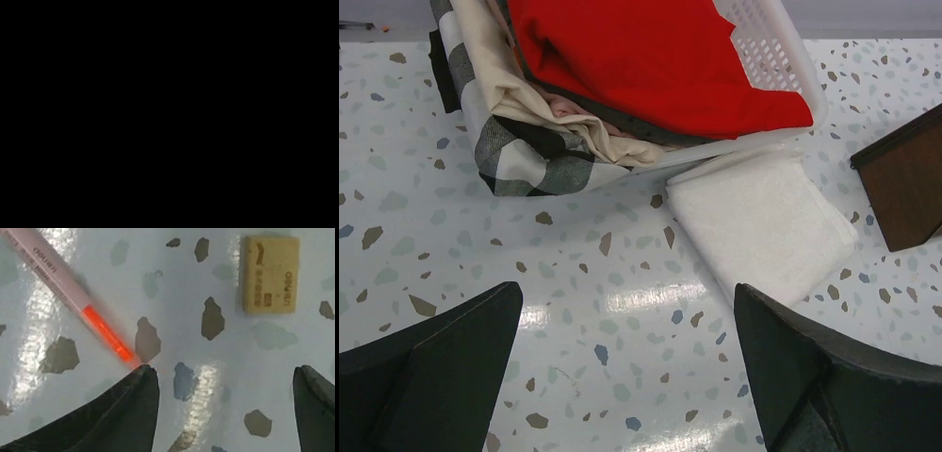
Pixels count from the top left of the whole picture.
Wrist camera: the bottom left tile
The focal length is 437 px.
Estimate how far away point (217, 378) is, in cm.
20.5
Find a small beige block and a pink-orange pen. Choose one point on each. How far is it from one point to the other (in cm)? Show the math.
Small beige block: pixel (271, 275), depth: about 18.3 cm
Pink-orange pen: pixel (15, 239), depth: about 17.0 cm
Gap in the image plane: about 10.3 cm
Depth gap = 18.3 - 17.0 = 1.3 cm
Distance = sqrt(gap in the image plane^2 + depth gap^2) = sqrt(10.3^2 + 1.3^2) = 10.4 cm
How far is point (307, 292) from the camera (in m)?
0.200
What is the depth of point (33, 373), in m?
0.192
